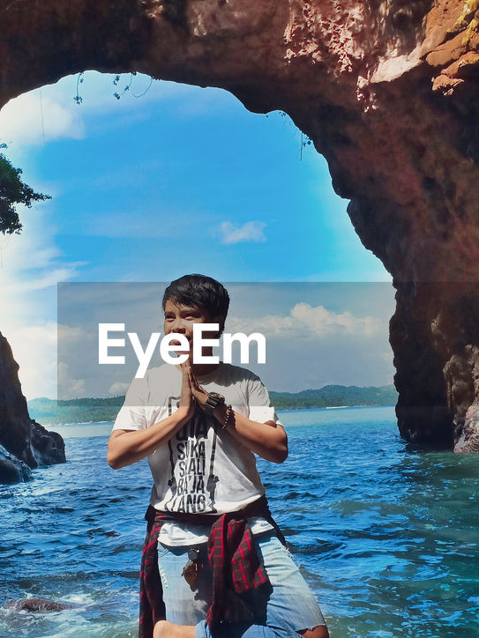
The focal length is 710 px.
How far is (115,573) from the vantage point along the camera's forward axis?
607 centimetres

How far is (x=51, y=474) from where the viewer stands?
55.7 feet

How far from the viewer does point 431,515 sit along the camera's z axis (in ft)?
26.6

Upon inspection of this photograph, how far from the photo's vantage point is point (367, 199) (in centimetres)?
1761

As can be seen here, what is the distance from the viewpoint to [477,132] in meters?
13.4

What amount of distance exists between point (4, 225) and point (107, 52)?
23.6 ft

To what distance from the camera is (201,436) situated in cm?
235

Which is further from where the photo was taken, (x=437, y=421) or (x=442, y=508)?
(x=437, y=421)

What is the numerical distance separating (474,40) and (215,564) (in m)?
11.8

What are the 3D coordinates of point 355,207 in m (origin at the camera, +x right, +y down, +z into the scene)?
(2.91, -2.80, 18.36)

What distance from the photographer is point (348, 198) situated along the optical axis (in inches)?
711

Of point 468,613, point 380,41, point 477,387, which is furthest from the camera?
point 477,387

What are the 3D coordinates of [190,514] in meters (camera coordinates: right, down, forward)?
(-0.16, 0.64, 2.31)

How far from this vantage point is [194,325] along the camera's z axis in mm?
2346

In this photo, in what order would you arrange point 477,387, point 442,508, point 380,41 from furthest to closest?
point 477,387 → point 380,41 → point 442,508

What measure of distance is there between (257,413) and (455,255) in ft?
48.4

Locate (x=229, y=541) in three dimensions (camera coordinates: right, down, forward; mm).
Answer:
(-32, 701, 2213)

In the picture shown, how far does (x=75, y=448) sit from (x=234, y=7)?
74.8 feet

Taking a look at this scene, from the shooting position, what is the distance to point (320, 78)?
14.2 metres

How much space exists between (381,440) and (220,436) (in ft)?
74.8

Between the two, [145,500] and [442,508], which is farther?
[145,500]

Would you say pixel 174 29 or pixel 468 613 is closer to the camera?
pixel 468 613

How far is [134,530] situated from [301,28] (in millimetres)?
9849
